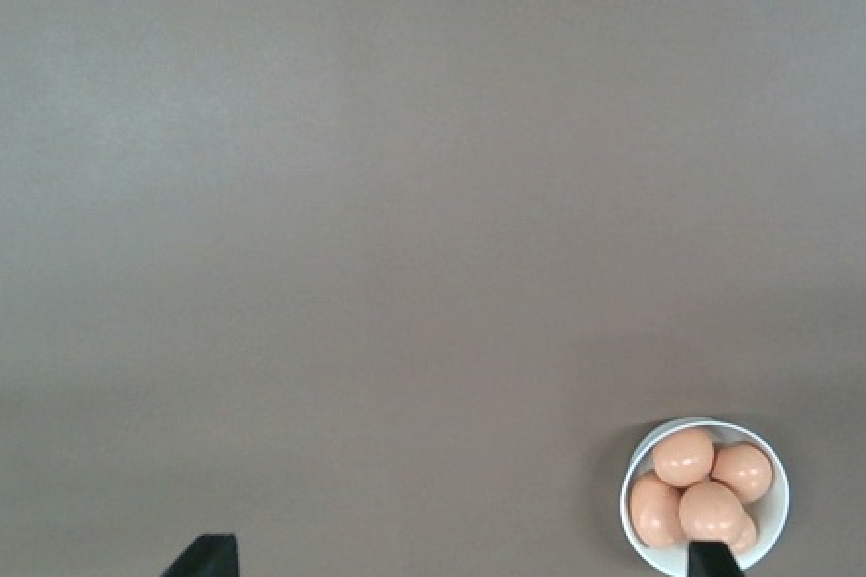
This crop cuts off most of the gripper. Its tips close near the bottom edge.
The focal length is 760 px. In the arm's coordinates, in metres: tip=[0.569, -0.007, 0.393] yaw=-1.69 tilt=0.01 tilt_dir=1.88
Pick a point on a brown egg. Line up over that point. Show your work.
Brown egg: at (683, 457)
Spot straight below the gripper: (502, 296)
Offset right in the image: about 0.123 m
Offset up in the image: about -0.105 m
Image right, in the arm's axes = (cos(yaw), sin(yaw)) = (cos(-1.69), sin(-1.69)) = (-0.119, -0.993)
Image up, in the arm's axes = (-sin(yaw), cos(yaw)) = (0.993, -0.119)
Move = offset right * image right + offset up * image up = 0.123 * (-0.119, -0.993) + (-0.105) * (0.993, -0.119) = (-0.119, -0.110) m
Target = tip + move = (0.569, -0.007) + (-0.119, -0.110) = (0.450, -0.117) m
Distance to move = sqrt((-0.119)^2 + (-0.110)^2) = 0.162 m
Lined up already (within 0.02 m)? 0.162 >= 0.02, so no
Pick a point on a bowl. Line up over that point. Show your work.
Bowl: at (772, 511)
Spot straight below the gripper: (502, 296)
Offset right in the image: about 0.190 m
Offset up in the image: about -0.149 m
Image right, in the arm's axes = (cos(yaw), sin(yaw)) = (cos(-1.69), sin(-1.69)) = (-0.119, -0.993)
Image up, in the arm's axes = (-sin(yaw), cos(yaw)) = (0.993, -0.119)
Move = offset right * image right + offset up * image up = 0.190 * (-0.119, -0.993) + (-0.149) * (0.993, -0.119) = (-0.171, -0.171) m
Target = tip + move = (0.569, -0.007) + (-0.171, -0.171) = (0.398, -0.178) m
Distance to move = sqrt((-0.171)^2 + (-0.171)^2) = 0.242 m
Lined up already (within 0.02 m)? 0.242 >= 0.02, so no
